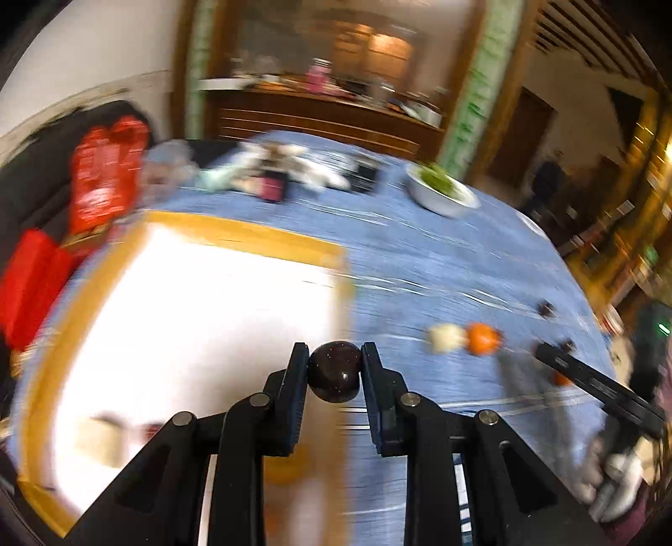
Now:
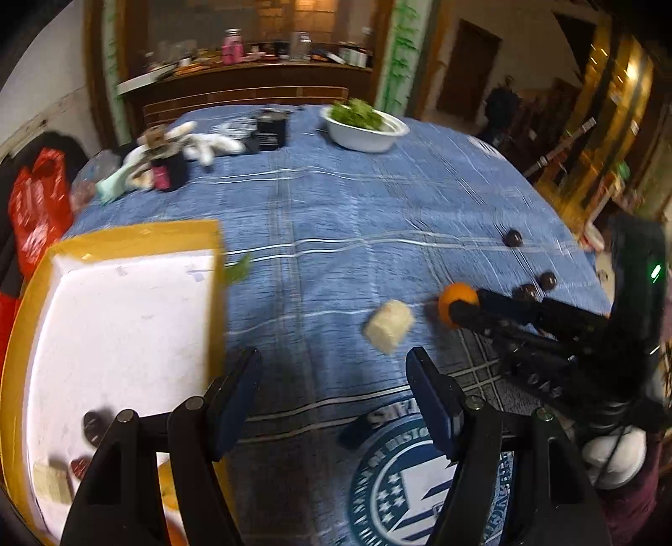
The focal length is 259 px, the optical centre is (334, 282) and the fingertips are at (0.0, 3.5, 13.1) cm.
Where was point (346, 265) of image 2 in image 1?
[430, 307]
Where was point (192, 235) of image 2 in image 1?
[314, 252]
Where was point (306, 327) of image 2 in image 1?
[402, 347]
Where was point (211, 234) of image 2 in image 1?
[332, 256]
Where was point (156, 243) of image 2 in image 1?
[272, 247]
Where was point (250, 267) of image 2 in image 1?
[358, 291]
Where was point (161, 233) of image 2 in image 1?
[279, 240]
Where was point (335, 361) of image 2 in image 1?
[420, 376]
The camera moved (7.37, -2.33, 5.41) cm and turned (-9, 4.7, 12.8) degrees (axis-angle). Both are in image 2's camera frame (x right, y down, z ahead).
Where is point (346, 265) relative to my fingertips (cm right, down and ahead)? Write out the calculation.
Match in image 1: (430, 307)
Lens distortion: too large to triangulate
Estimated depth: about 23.4 cm
Right of the camera = (x - centre x) * depth / focal length = (346 - 334) * 23.4 / 259 = 1.1 cm
Down from the camera = (y - centre y) * depth / focal length = (265 - 282) * 23.4 / 259 = -1.5 cm
Offset = (right, down, depth) - fingertips = (1.1, -1.5, 23.4) - (0.0, 3.5, 13.1) = (1.1, -5.0, 10.3) cm
Between the fingers? no
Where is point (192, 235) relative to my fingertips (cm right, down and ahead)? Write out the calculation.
Match in image 1: (314, 252)
Lens distortion: too large to triangulate
Estimated depth: about 20.3 cm
Right of the camera: about -12.7 cm
Down from the camera: about -4.2 cm
Offset = (right, down, depth) - fingertips = (-12.7, -4.2, 20.3) - (0.0, 3.5, 13.1) = (-12.7, -7.7, 7.2) cm
Between the fingers? no
